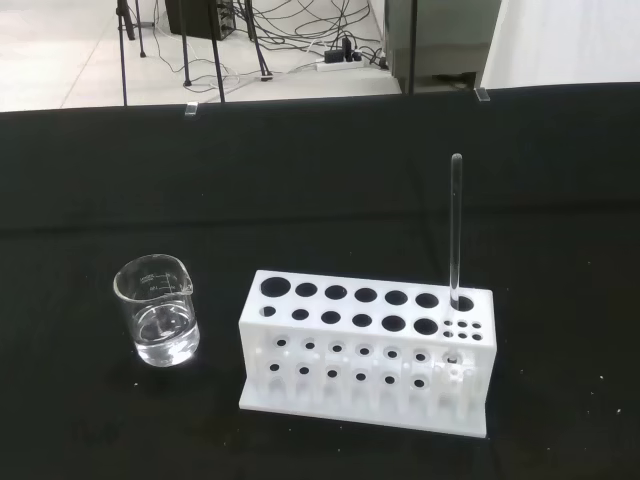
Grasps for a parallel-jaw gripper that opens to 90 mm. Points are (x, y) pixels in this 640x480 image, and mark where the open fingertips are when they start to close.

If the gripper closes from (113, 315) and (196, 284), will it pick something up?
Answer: Yes

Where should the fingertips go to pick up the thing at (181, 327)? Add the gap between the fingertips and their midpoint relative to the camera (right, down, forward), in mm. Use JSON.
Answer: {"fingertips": [[109, 311], [201, 283]], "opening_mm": 90, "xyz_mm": [-164, 56, 603]}

